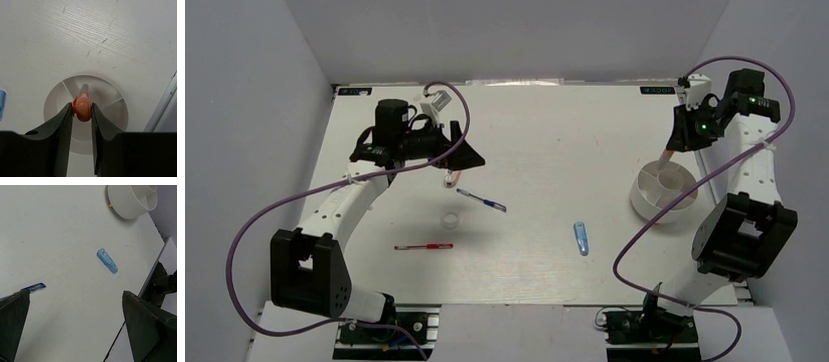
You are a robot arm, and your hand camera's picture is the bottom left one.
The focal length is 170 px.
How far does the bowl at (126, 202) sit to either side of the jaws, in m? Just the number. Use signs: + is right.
0.133
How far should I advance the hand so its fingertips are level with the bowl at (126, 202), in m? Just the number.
0.381
